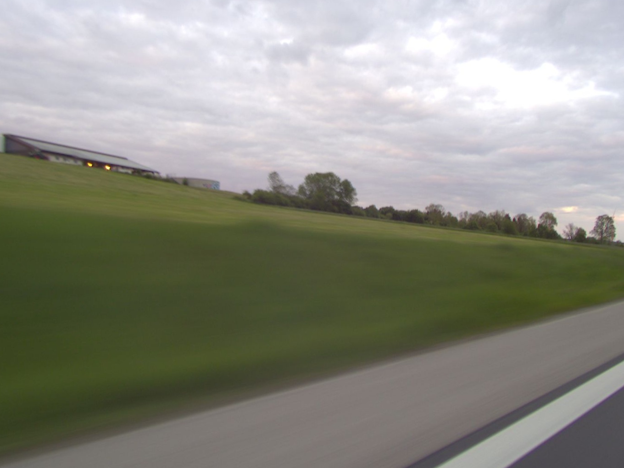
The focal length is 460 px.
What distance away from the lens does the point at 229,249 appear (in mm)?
10675

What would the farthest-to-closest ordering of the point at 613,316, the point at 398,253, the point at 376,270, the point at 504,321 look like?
the point at 398,253 > the point at 376,270 > the point at 613,316 > the point at 504,321

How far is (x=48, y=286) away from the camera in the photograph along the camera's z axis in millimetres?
6760

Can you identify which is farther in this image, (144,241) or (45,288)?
(144,241)

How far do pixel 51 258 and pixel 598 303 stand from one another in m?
12.2

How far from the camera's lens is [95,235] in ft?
29.8

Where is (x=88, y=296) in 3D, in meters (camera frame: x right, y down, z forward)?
(-3.30, 0.89, 6.67)

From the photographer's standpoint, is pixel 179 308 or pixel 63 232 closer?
pixel 179 308

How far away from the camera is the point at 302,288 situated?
8928 millimetres

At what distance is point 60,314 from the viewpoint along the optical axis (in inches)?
244

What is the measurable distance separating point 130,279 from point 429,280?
24.8 feet

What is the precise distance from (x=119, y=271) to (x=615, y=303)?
38.7ft

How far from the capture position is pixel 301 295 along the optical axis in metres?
8.64

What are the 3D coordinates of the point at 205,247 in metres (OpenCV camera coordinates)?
(-2.46, 0.30, 10.48)

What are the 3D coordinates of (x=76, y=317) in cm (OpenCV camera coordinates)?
(-331, 113, 633)

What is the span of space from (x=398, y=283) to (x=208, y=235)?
4730 mm

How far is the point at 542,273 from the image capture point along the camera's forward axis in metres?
16.2

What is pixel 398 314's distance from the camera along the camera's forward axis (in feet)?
26.9

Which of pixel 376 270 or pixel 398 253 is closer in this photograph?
pixel 376 270

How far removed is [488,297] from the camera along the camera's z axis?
30.3 ft

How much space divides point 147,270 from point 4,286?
225 cm

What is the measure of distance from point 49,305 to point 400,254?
1004cm

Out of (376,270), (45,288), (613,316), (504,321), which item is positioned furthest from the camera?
(376,270)
